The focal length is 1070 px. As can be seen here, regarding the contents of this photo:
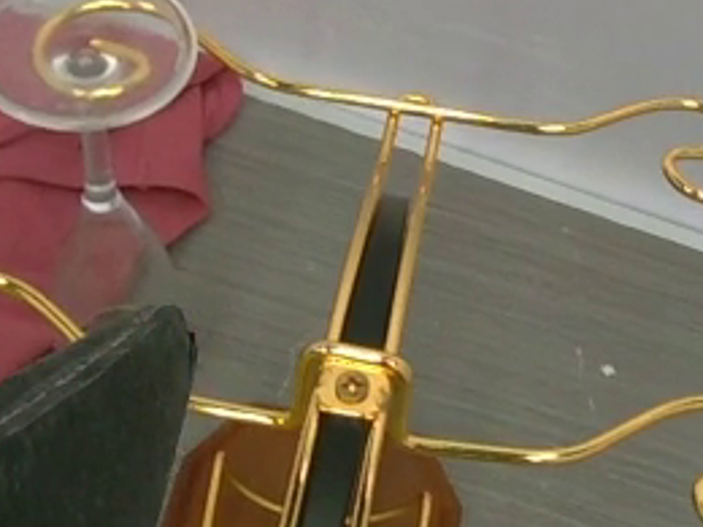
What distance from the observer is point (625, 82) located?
23.67 inches

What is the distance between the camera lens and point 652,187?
0.655 meters

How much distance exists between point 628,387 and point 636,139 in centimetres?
15.4

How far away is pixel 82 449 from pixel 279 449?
0.424m

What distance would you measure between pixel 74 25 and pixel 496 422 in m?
0.315

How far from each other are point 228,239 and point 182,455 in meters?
0.132

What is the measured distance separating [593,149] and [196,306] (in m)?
0.257

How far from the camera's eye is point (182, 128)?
2.092ft

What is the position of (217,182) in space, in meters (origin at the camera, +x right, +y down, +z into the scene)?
(-0.077, -0.049, 0.643)

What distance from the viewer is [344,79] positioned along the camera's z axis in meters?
0.684

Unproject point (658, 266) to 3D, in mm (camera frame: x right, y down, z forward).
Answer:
(188, 2, 635)

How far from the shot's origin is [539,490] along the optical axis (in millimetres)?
549

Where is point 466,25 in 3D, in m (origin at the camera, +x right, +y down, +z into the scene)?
(0.067, -0.139, 0.613)

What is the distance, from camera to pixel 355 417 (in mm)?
246

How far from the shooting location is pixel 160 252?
46.0 centimetres

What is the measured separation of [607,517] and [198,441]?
211 millimetres

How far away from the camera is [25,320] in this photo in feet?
1.832

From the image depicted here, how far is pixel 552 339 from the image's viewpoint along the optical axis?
60.1cm
